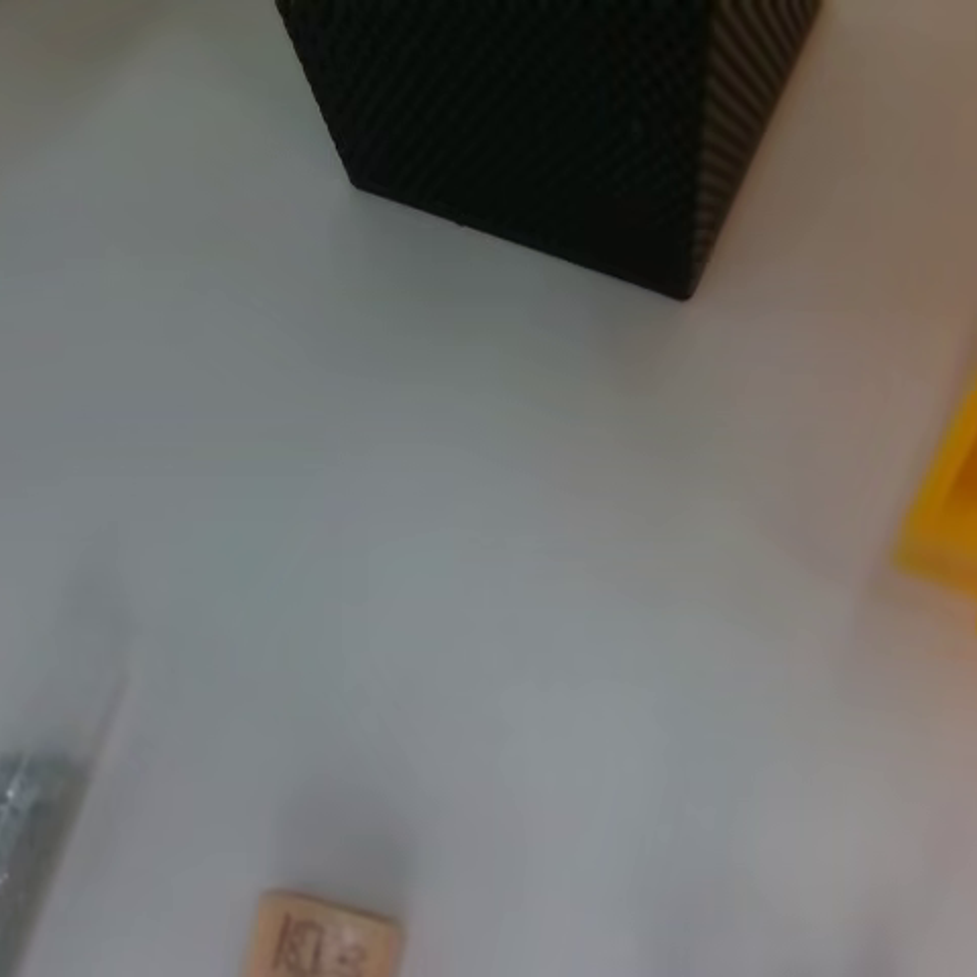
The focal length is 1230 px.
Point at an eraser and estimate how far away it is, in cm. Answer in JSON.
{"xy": [324, 941], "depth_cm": 18.6}
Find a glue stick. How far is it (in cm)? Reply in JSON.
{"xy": [9, 864], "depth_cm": 19.6}
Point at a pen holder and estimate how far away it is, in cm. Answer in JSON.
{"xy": [556, 104], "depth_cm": 18.2}
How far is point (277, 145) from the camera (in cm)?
24.4
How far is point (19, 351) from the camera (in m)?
0.238
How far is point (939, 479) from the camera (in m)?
0.150
